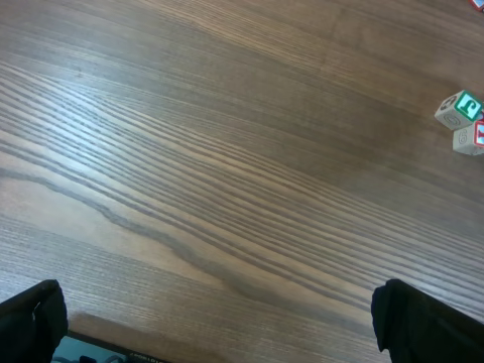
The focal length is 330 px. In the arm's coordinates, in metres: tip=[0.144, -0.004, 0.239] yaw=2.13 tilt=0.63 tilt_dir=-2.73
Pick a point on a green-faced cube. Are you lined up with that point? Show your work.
Green-faced cube: pixel (458, 114)
Going straight down, the gripper lands at: (197, 254)
Offset right in the picture ~ 0.292 m
Offset up in the picture ~ 0.158 m
Picture right, in the arm's axes = (cos(yaw), sin(yaw)) = (cos(2.13), sin(2.13)) = (-0.531, 0.848)
Picture up, in the arm's axes = (-sin(yaw), cos(yaw)) = (-0.848, -0.531)
Move = offset right * picture right + offset up * picture up = 0.292 * (-0.531, 0.848) + 0.158 * (-0.848, -0.531) = (-0.289, 0.164) m
New position = tip + move = (0.144, -0.004) + (-0.289, 0.164) = (-0.145, 0.160) m
Distance to move = sqrt((-0.289)**2 + 0.164**2) = 0.332 m
Lined up (within 0.02 m)? 0.332 >= 0.02, so no
